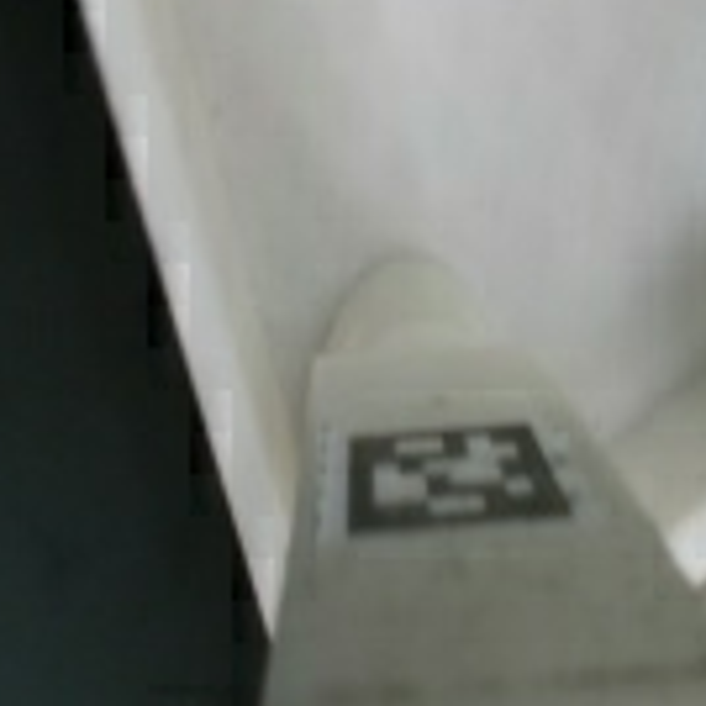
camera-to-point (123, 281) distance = 14.4 centimeters.
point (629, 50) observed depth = 14.0 centimeters.
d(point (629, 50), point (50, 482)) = 10.9 centimeters.
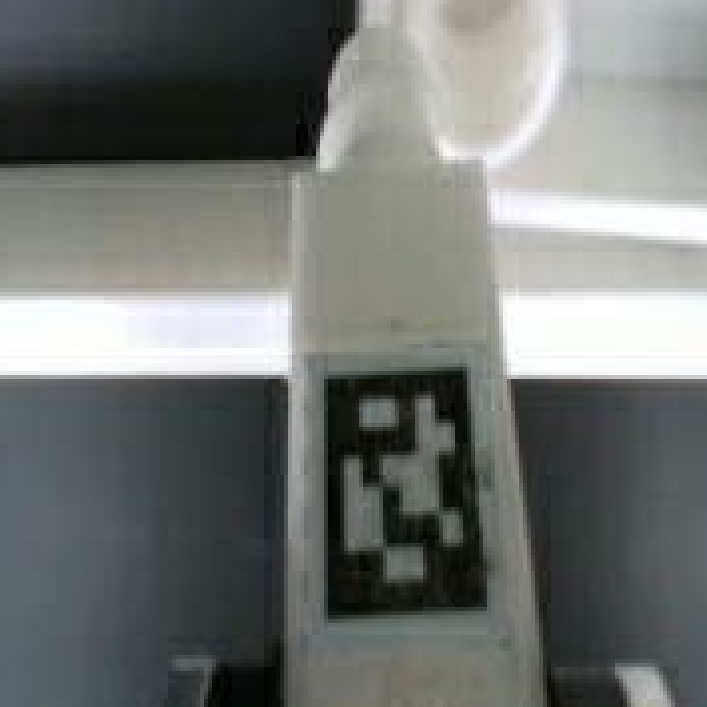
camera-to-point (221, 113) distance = 17.5 centimeters.
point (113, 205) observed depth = 17.9 centimeters.
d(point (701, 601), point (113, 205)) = 25.8 centimeters.
